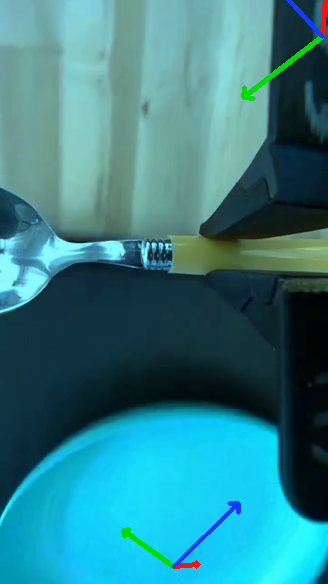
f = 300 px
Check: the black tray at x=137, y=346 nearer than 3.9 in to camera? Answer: nope
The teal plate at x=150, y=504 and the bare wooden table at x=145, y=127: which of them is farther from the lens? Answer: the teal plate
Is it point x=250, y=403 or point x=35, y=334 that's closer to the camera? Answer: point x=35, y=334
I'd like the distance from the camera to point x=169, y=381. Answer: 8.7 in
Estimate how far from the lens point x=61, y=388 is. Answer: 8.4 in
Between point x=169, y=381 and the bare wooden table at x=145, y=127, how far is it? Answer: 6.8 in
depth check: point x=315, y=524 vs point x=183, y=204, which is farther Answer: point x=315, y=524
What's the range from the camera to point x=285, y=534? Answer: 10.1 in
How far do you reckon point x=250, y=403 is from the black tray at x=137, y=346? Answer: 4.1 in
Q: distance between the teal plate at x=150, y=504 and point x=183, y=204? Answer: 9.5 in
